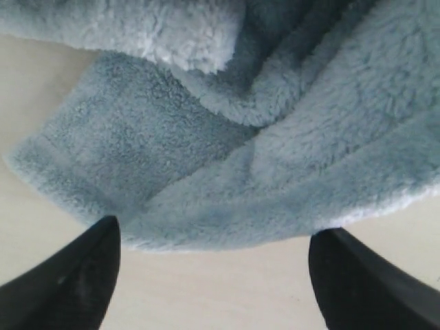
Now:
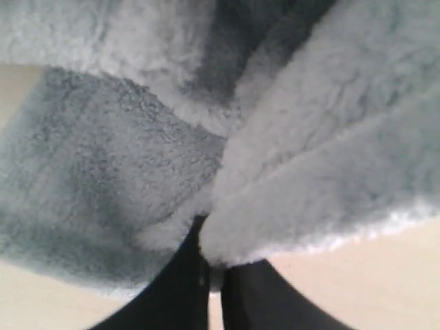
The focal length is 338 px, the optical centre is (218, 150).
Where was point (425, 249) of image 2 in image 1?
[400, 235]
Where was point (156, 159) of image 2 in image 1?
[177, 140]
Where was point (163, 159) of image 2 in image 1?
[184, 141]
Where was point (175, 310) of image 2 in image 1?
on the gripper
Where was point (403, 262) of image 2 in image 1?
[380, 245]
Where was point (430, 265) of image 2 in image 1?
[404, 248]
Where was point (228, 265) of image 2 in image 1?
on the gripper
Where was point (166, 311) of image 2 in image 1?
on the gripper
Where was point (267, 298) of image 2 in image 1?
on the gripper
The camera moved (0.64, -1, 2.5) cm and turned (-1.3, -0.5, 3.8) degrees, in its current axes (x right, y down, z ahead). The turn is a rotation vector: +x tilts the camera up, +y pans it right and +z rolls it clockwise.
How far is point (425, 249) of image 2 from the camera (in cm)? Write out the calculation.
Match in image 1: (400, 235)
Lens distortion: small
With the camera's turn undone = (400, 235) rotated by (1.3, 0.5, -3.8) degrees = (408, 215)
Parallax in y = 215 − 249 = -34 px
Pixels from centre = 215 − 150 = 65 px
Depth = (focal length × move down − pixels from centre × move ahead) ÷ parallax = (338 × (-1) − 65 × 2.5) ÷ (-34) = (-338 − 162.5) ÷ (-34) = -500.5 ÷ (-34) = 14.7 cm
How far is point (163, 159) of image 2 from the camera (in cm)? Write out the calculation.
Match in image 1: (184, 141)
Lens distortion: small
With the camera's turn undone = (184, 141) rotated by (1.3, 0.5, -3.8) degrees = (186, 136)
Parallax in x = 186 − 163 = 23 px
Pixels from centre = 186 − 218 = -32 px
Depth = (focal length × move right − pixels from centre × move ahead) ÷ parallax = (338 × 0.64 − (-32) × 2.5) ÷ 23 = (216.32 − (-80)) ÷ 23 = 296.32 ÷ 23 = 12.9 cm
